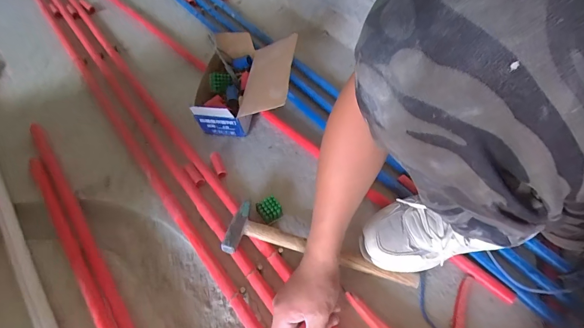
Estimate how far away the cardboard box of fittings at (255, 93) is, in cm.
70.1
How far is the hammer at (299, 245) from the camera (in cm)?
51.9
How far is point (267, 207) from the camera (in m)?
0.57
